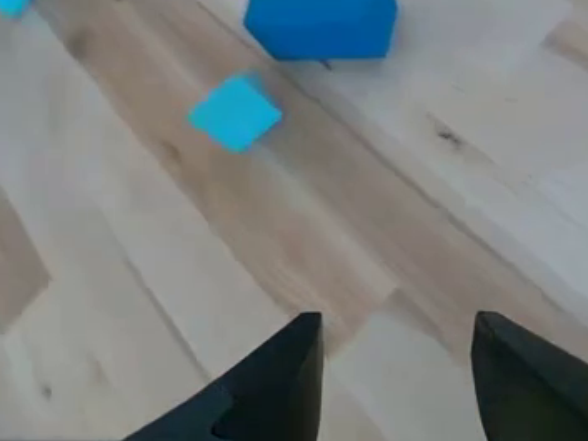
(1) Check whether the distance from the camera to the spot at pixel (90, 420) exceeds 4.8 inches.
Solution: Yes.
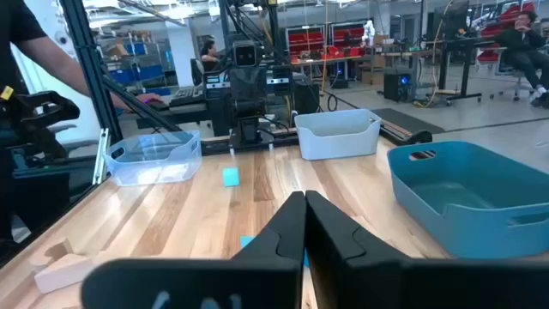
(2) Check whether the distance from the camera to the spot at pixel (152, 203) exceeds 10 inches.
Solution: Yes.
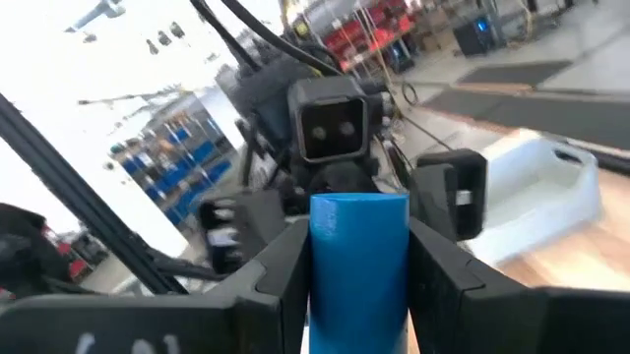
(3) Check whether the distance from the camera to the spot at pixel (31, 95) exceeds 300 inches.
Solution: No.
